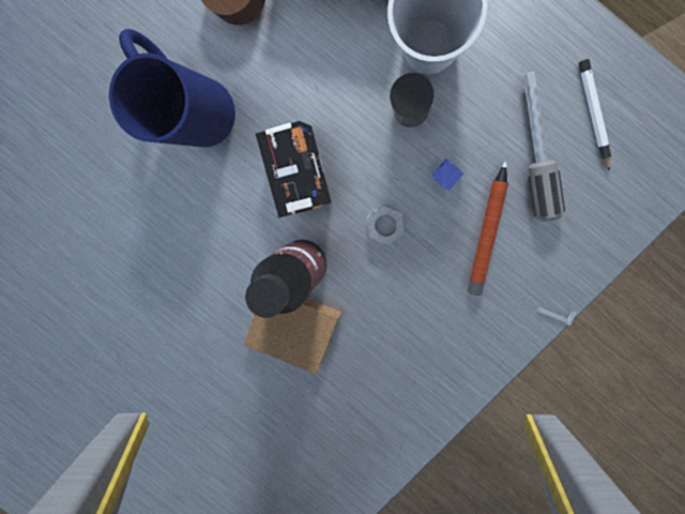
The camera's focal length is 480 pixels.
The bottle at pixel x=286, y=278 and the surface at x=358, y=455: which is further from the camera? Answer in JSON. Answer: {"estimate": "surface at x=358, y=455"}
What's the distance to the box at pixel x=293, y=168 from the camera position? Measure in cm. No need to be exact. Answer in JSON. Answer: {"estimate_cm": 40}
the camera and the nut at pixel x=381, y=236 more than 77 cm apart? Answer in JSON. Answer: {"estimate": false}
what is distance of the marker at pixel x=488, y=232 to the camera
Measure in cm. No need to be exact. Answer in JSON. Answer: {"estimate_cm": 43}
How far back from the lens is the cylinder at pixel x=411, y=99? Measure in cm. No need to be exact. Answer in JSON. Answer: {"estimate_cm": 35}
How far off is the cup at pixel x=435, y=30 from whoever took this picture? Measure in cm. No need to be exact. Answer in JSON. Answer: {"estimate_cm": 41}
